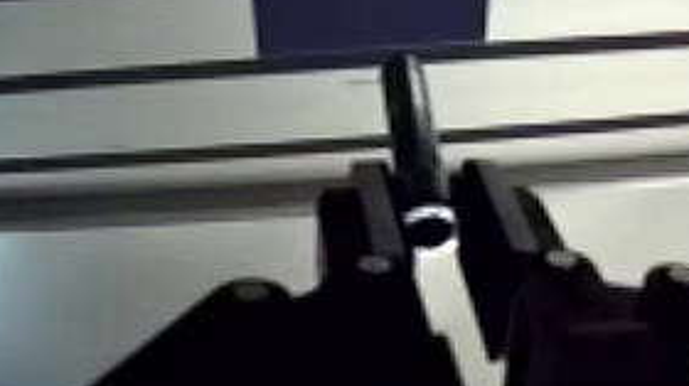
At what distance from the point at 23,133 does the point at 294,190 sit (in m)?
0.130

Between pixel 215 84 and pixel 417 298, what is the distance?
28.3cm

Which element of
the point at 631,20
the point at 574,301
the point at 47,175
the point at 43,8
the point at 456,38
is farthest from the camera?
the point at 47,175

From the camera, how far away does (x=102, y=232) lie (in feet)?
1.458

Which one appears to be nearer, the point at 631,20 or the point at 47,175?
the point at 631,20

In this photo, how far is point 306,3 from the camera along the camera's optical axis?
0.285 meters

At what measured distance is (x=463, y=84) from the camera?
412mm

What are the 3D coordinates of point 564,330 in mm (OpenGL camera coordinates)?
(29, -18, -121)

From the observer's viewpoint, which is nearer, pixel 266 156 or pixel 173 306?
pixel 266 156

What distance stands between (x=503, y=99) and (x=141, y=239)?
7.25 inches

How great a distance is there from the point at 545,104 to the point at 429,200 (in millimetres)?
268

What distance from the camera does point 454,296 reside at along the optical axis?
0.515 metres

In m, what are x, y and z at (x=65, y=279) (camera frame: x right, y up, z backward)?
(-0.143, -0.046, -0.473)

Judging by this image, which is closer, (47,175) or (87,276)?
(47,175)

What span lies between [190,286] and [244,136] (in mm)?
103

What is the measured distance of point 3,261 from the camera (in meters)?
0.459

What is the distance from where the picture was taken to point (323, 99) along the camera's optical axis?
1.351ft

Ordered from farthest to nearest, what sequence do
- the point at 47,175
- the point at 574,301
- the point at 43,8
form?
the point at 47,175
the point at 43,8
the point at 574,301

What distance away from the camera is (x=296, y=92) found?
407 mm

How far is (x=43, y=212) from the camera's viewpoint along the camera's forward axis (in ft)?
1.454

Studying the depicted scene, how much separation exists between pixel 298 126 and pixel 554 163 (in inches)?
5.05

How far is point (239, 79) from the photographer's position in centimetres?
39.9

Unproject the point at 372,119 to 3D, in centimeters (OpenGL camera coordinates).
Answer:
(1.3, 3.3, -42.2)
